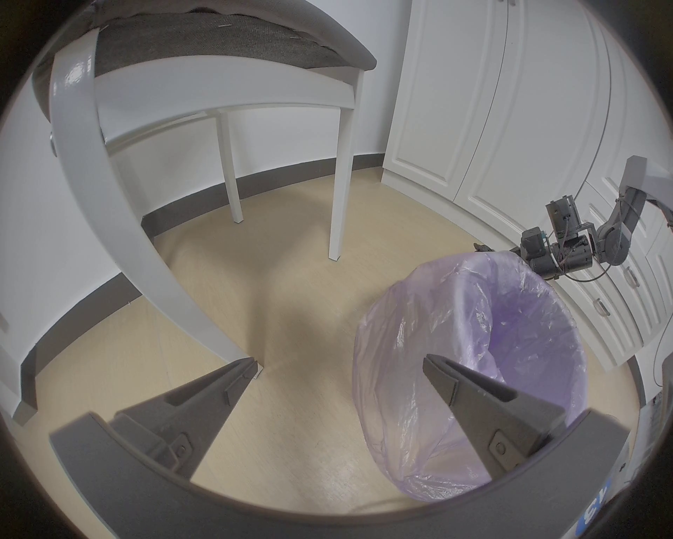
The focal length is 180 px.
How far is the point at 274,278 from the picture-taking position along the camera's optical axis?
425 millimetres

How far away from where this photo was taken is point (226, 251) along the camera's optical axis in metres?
0.473

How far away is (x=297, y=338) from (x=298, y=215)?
1.440 ft

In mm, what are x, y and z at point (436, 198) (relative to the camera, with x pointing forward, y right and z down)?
(721, 453, -327)

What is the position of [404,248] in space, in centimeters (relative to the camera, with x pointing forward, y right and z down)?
(55.1, 21.7, -6.9)

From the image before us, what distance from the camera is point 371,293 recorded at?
1.390 feet

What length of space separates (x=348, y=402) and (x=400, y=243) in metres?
0.473

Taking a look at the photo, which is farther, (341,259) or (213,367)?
(341,259)

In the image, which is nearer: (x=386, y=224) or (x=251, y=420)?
(x=251, y=420)

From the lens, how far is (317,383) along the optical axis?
28.3 cm

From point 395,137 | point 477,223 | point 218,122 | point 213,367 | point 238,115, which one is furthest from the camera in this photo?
point 395,137

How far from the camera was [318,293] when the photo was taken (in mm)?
410

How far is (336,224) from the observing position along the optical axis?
404mm

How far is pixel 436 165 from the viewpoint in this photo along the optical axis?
0.637 metres

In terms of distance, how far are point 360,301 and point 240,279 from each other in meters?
0.296

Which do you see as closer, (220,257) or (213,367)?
(213,367)

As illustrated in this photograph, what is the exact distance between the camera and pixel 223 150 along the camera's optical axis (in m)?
0.387

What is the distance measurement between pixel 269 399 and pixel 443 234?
2.448ft

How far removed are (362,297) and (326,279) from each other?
9.8cm

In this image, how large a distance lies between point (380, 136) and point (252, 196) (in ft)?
2.786

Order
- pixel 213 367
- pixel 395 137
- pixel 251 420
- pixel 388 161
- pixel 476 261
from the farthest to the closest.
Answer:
pixel 388 161 → pixel 395 137 → pixel 213 367 → pixel 251 420 → pixel 476 261

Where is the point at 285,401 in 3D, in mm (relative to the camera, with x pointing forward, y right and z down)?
(256, -85, 220)

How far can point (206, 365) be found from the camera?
0.271 metres
